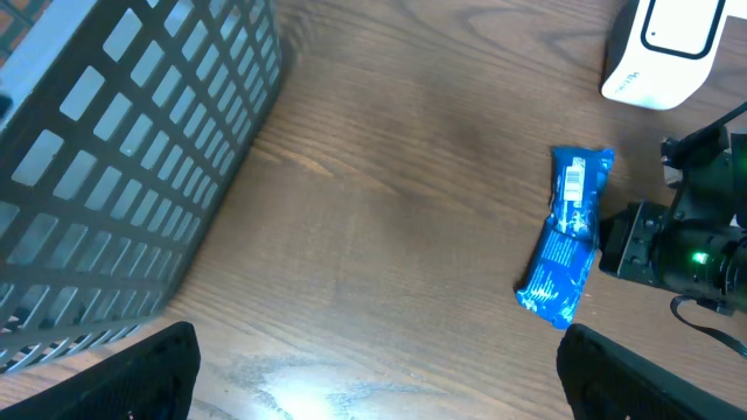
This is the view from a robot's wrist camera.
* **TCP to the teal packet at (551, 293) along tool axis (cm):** 22.5
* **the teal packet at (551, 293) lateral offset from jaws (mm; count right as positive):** +171
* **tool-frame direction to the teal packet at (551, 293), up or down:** down
